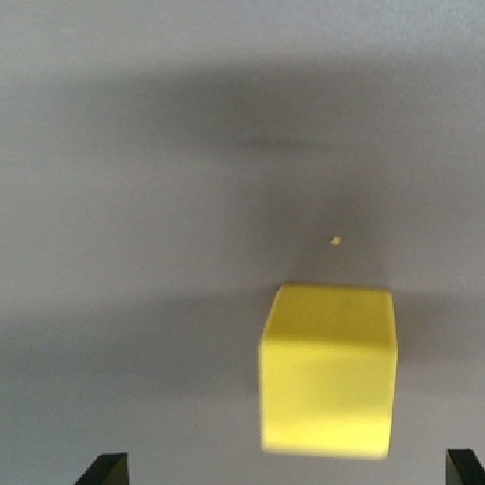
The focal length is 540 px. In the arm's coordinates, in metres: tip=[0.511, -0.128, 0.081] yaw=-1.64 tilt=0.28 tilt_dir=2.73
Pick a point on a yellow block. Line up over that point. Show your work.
Yellow block: at (329, 372)
Spot straight below the gripper: (299, 409)
Error right in the picture: about 0.011 m
Error up in the picture: about 0.015 m
Picture right, in the arm's axes = (cos(yaw), sin(yaw)) = (cos(-1.64), sin(-1.64)) = (-0.069, -0.998)
Picture up, in the arm's axes = (-sin(yaw), cos(yaw)) = (0.998, -0.069)
Move = error right * picture right + error up * picture up = 0.011 * (-0.069, -0.998) + 0.015 * (0.998, -0.069) = (0.014, -0.012) m
Target = tip + move = (0.511, -0.128) + (0.014, -0.012) = (0.525, -0.140) m
Distance to move = sqrt(0.014^2 + (-0.012)^2) = 0.018 m
Lined up before the move (within 0.02 m)? 0.018 < 0.02, so yes
